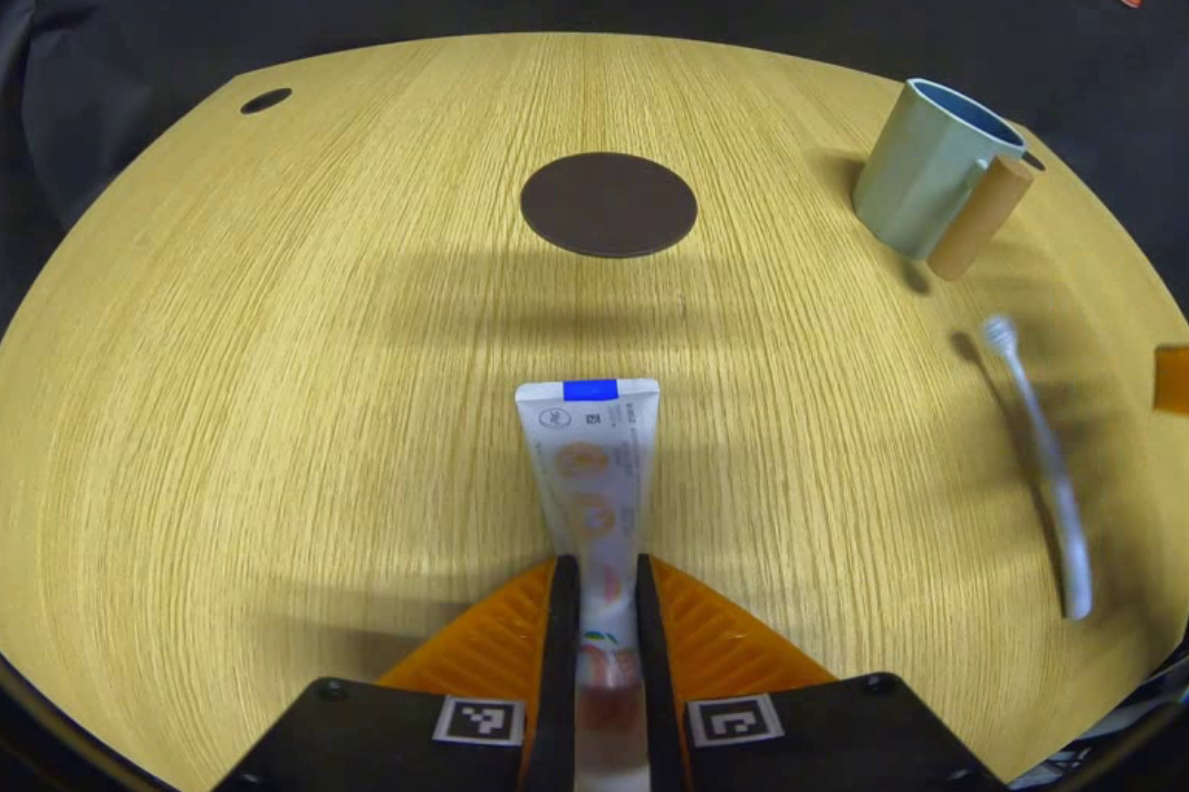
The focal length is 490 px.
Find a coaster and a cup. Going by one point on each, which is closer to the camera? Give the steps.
Coaster: pixel (609, 204), depth ≈ 25.7 cm
Cup: pixel (921, 166), depth ≈ 21.1 cm
Comparison: 21.1 < 25.7
Answer: cup
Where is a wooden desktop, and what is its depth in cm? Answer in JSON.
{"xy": [233, 406], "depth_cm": 17.7}
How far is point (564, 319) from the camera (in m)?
0.21
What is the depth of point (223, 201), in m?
0.26
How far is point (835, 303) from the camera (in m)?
0.23
